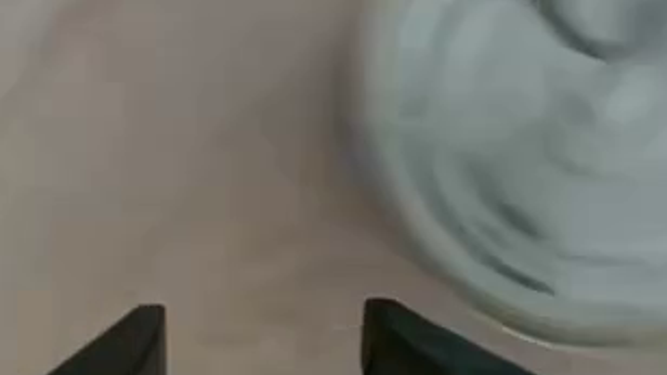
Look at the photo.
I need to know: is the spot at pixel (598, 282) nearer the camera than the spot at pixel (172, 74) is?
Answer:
yes
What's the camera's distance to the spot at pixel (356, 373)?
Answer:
approx. 6.4 inches
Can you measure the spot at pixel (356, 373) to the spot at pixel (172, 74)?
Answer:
approx. 3.1 inches
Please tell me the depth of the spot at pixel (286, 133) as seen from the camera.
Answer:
approx. 6.1 inches
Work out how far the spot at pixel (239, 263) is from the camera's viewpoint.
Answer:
approx. 6.1 inches
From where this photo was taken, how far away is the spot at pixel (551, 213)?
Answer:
approx. 4.7 inches
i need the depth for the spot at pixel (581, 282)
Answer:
approx. 4.8 inches
